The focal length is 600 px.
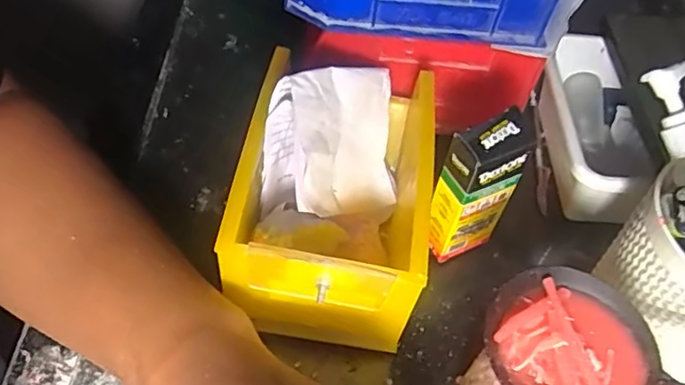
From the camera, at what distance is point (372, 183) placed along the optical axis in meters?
0.388

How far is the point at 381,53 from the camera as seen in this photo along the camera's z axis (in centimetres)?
39.6

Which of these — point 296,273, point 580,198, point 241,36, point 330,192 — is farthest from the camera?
point 241,36

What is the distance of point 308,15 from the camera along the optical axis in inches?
14.92

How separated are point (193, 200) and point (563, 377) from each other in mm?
263

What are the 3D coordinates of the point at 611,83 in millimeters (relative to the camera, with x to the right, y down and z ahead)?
(210, -85, 467)

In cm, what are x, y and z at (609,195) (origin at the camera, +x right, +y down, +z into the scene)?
(16.4, 0.2, 36.6)

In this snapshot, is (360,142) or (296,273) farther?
(360,142)

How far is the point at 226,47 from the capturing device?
0.496 meters

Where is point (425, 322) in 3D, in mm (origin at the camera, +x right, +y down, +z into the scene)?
(50, 78, 360)

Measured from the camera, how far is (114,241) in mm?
297

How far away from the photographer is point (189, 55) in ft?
1.596

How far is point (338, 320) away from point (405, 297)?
0.151ft

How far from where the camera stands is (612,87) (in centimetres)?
46.8

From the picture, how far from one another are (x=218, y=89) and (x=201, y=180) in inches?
3.45

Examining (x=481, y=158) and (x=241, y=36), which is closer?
(x=481, y=158)

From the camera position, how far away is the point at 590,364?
242mm

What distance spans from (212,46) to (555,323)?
36.0 cm

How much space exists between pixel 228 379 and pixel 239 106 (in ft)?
0.826

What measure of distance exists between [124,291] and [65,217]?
60 millimetres

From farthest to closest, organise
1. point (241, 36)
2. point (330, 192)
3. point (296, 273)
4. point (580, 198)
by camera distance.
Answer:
point (241, 36) → point (580, 198) → point (330, 192) → point (296, 273)

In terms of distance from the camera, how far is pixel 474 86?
1.365 ft

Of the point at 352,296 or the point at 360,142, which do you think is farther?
the point at 360,142
